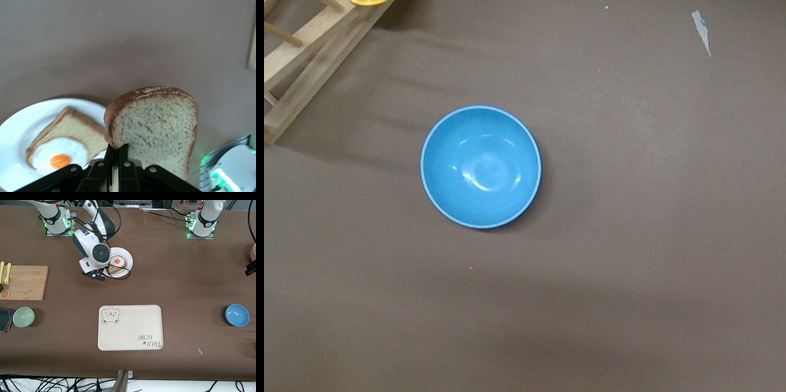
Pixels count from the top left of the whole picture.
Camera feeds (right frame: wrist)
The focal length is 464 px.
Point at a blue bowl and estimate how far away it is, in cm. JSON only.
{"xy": [482, 166], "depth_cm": 55.2}
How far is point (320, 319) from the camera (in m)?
0.593
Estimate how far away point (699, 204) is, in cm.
56.9
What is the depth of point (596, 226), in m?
0.573
